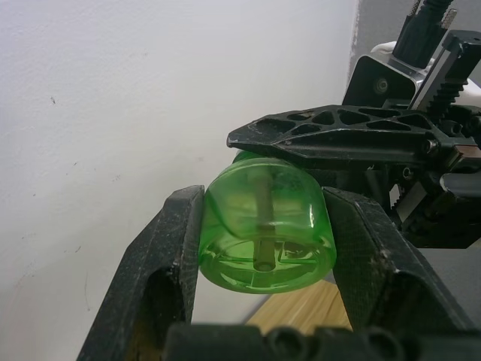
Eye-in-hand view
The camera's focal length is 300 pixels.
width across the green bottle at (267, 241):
3.9 centimeters.
